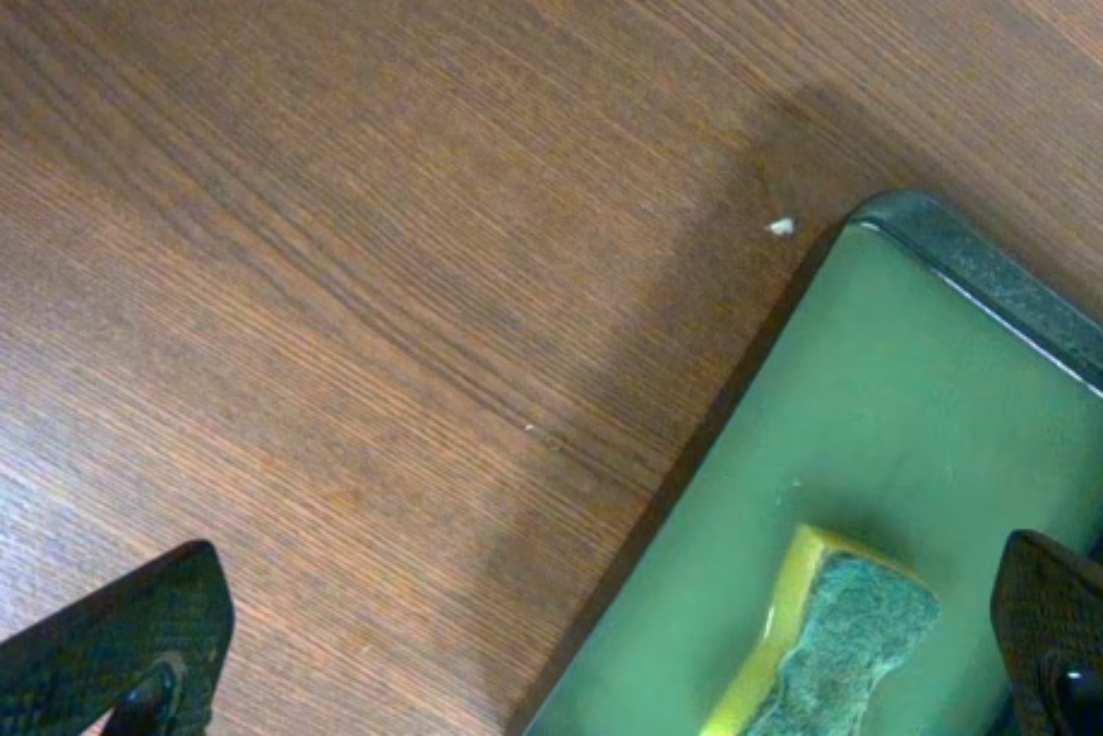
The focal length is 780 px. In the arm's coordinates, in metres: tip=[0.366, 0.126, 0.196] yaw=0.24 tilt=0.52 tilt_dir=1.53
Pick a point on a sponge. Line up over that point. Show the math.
Sponge: pixel (851, 616)
Spot straight below the gripper: (529, 417)
Error right in the picture ≈ 0.119 m
Error up in the picture ≈ -0.072 m
Picture right, in the arm's axes = (cos(yaw), sin(yaw)) = (cos(0.24), sin(0.24)) = (0.971, 0.238)
Picture up, in the arm's axes = (-sin(yaw), cos(yaw)) = (-0.238, 0.971)
Move = error right · picture right + error up · picture up = 0.119 · (0.971, 0.238) + (-0.072) · (-0.238, 0.971) = (0.133, -0.042) m
Goal = tip + move = (0.366, 0.126) + (0.133, -0.042) = (0.499, 0.084) m
Length of the move = √(0.133² + (-0.042)²) = 0.139 m
Lined up already (within 0.02 m)? 0.139 ≥ 0.02, so no
